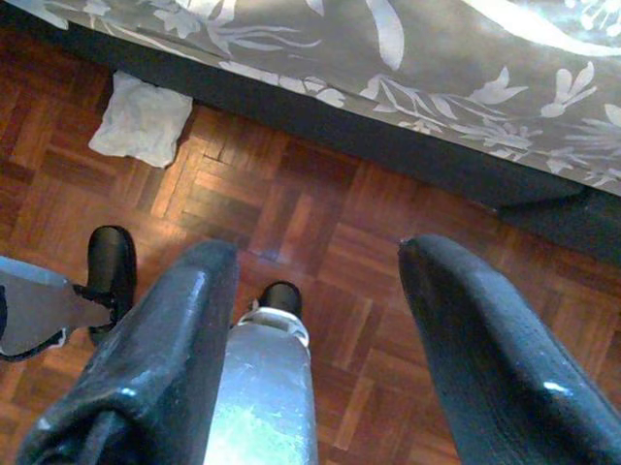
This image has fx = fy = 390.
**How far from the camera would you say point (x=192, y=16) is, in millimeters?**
Estimated at 320 mm.

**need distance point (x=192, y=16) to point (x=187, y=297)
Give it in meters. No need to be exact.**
Approximately 0.33 m.

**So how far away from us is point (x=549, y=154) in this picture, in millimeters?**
Around 373 mm.

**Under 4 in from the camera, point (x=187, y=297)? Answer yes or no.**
Yes.

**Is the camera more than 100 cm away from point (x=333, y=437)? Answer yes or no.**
No.

